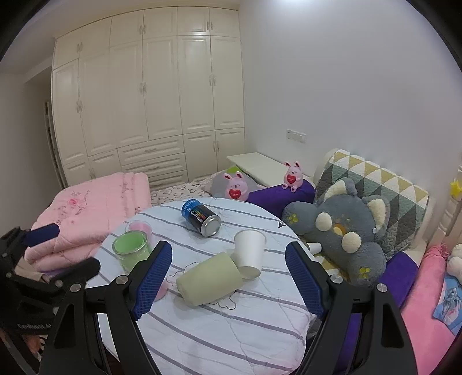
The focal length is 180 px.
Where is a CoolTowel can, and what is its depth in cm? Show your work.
Location: (202, 219)
Edges: (193, 225), (209, 209)
Apparent span = √((209 - 193)² + (225 - 209)²) = 23 px
Physical span ≈ 5.9 cm
Depth = focal length × physical span / apparent span = 180 × 5.9 / 23 = 46.2 cm
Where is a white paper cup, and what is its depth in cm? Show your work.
Location: (249, 241)
Edges: (234, 251), (263, 256)
Apparent span = √((263 - 234)² + (256 - 251)²) = 29 px
Physical span ≈ 5.7 cm
Depth = focal length × physical span / apparent span = 180 × 5.7 / 29 = 35.4 cm
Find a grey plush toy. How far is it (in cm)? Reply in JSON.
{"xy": [345, 223], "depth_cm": 65.8}
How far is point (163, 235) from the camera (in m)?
0.459
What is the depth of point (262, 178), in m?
1.369
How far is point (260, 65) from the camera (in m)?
1.448
